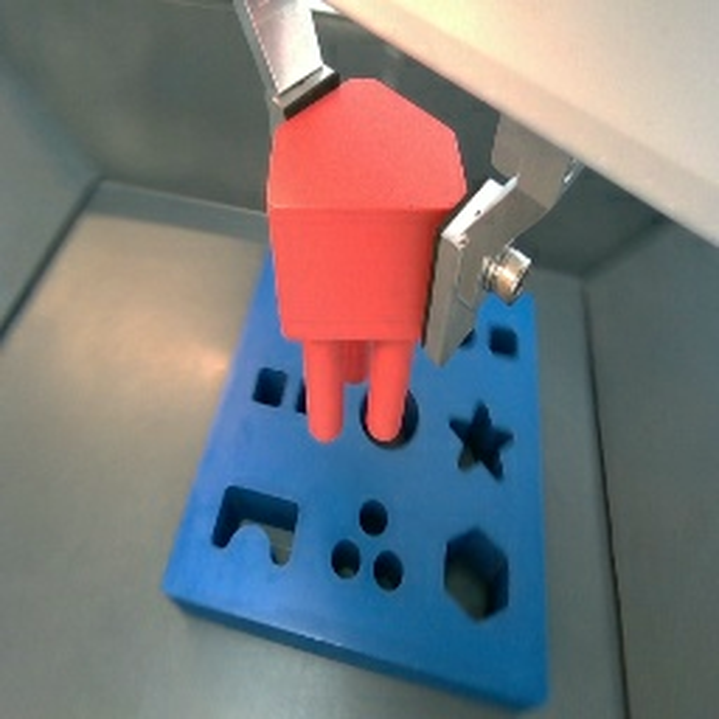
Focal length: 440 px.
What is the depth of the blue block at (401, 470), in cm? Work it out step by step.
Physical size ≈ 22.3 cm
Edge pixels: (217, 422), (540, 507)
Size in the image = √((540 − 217)² + (507 − 422)²) = 334 px
Depth = focal length × physical size / size in the image = 440 × 22.3 / 334 = 29.4 cm
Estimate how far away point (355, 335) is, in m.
0.137
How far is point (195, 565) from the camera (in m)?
0.266
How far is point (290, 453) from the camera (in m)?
0.299
